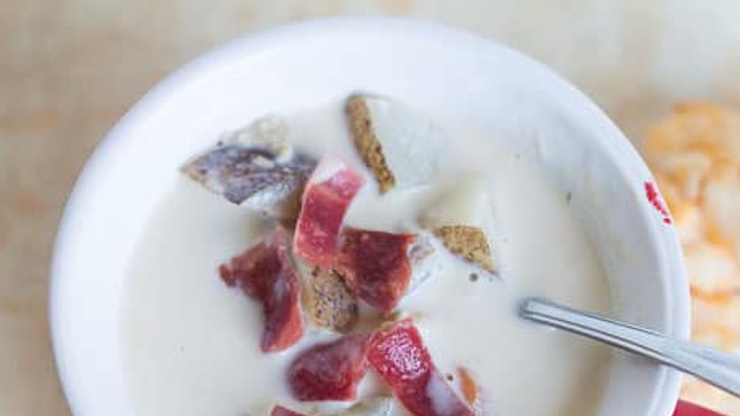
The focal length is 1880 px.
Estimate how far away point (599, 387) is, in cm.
36.9
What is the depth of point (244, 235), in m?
0.38
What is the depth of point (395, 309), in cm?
37.5
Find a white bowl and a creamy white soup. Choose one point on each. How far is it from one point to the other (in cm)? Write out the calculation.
White bowl: pixel (310, 85), depth ≈ 39.1 cm
Creamy white soup: pixel (448, 312), depth ≈ 37.6 cm
Offset across the image ≈ 5.5 cm
Depth offset = 39.1 - 37.6 = 1.5 cm
Straight-line distance = sqrt(offset across the image^2 + depth offset^2) = sqrt(5.5^2 + 1.5^2) = 5.7 cm
